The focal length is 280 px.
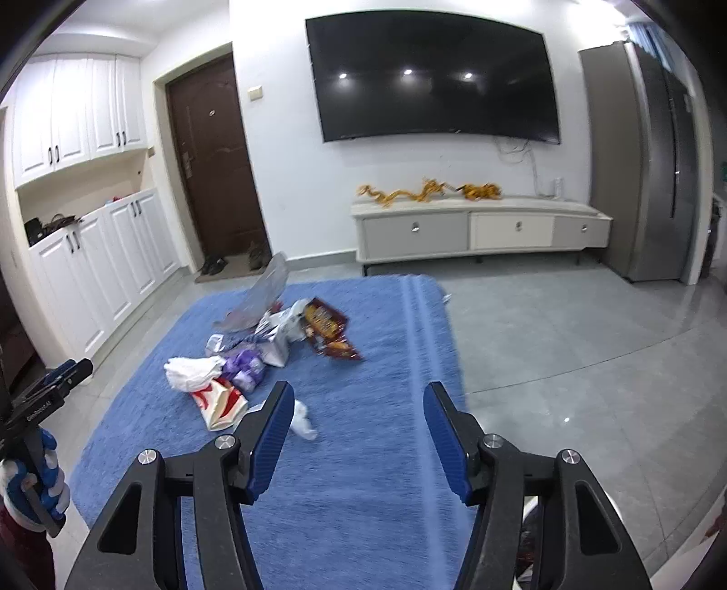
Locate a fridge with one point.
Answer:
[645, 173]

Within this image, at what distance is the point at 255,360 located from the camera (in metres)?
0.373

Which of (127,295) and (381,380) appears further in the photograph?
(127,295)

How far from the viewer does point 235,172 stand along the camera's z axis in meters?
2.012

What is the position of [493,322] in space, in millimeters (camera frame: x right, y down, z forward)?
(604, 30, 1155)

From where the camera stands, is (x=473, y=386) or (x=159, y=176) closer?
(x=473, y=386)

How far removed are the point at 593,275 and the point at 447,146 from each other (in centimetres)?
129.4

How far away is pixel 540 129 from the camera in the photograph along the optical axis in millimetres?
1213

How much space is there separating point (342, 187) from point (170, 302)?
1.565 meters

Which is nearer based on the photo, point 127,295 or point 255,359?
point 255,359

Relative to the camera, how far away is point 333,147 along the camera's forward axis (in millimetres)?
1435

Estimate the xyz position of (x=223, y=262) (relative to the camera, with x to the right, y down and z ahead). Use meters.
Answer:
(-1.170, -0.467, 2.182)

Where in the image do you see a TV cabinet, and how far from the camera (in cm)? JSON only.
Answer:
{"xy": [477, 227], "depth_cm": 142.5}

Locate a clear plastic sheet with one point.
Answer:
(264, 295)

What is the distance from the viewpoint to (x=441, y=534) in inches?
7.19

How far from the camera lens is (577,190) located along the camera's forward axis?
57.86 inches

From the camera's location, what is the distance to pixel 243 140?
1.860 m

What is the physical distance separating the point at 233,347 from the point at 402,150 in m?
1.536

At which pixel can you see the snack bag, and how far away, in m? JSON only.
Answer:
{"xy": [327, 329], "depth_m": 0.431}

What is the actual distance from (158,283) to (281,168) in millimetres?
1448

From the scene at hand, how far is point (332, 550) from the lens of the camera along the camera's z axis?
0.184 meters
